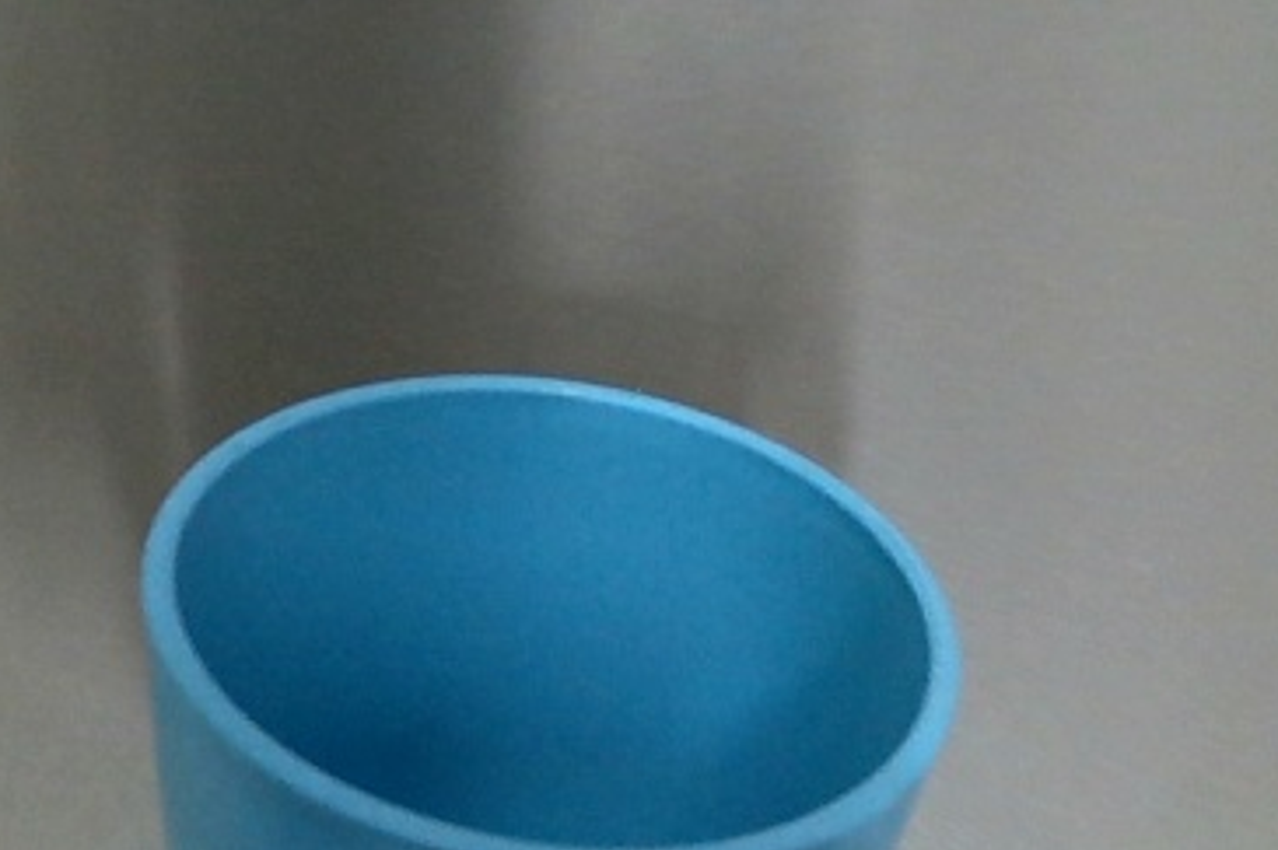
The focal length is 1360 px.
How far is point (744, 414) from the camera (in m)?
0.190
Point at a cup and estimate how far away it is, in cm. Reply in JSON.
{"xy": [554, 690], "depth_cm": 17.6}
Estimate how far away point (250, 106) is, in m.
0.178
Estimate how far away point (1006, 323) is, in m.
0.189
